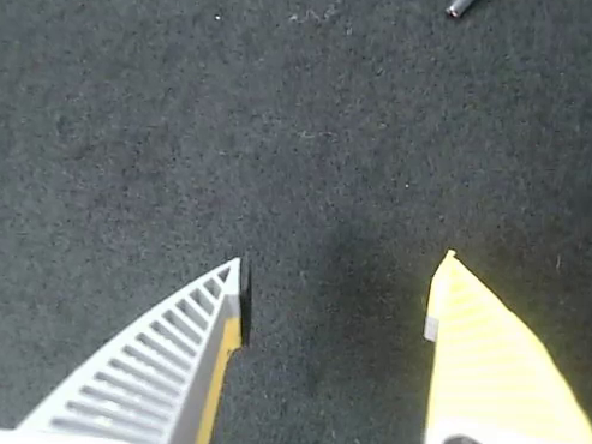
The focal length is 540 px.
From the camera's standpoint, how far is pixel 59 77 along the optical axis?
0.532ft

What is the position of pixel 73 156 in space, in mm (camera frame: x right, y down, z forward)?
(-67, -20, 162)

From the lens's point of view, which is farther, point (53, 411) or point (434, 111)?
point (434, 111)

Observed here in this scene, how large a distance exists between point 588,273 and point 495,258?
0.083ft

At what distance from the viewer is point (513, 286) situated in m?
0.157

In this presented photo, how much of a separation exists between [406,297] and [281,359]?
0.040 metres

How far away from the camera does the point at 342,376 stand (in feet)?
0.520

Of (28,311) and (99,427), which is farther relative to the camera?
(28,311)

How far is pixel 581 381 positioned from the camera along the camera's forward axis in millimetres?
157

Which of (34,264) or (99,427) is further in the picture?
(34,264)

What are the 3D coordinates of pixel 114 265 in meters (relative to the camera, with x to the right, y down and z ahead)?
(-0.054, 0.013, 0.161)

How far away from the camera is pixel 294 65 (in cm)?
16.0

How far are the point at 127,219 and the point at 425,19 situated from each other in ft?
0.346

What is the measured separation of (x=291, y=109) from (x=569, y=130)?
0.079 meters

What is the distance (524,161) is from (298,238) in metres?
0.068

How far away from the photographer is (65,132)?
0.531ft

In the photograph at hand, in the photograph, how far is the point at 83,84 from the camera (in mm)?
162

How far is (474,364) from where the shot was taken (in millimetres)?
98

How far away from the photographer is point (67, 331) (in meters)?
0.161

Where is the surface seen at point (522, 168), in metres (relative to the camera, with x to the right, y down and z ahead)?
(0.064, -0.015, 0.158)
